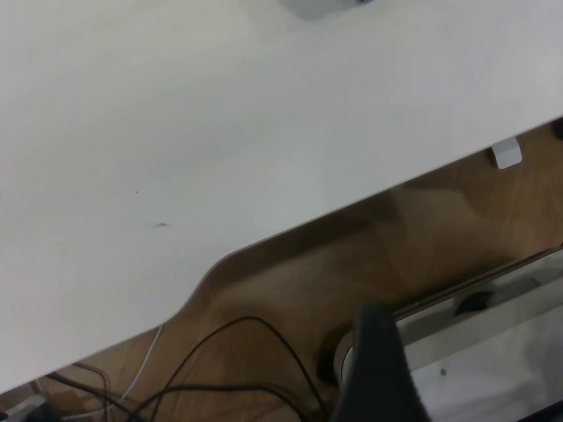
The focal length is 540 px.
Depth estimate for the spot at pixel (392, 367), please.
Approximately 97 mm.
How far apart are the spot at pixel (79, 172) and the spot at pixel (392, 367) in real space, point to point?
Approximately 275 mm.
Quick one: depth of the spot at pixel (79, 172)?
Approximately 326 mm.
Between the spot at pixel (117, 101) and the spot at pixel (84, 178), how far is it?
Approximately 52 mm.
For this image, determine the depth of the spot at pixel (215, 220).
Approximately 322 mm.
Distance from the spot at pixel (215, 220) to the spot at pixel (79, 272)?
Approximately 84 mm.
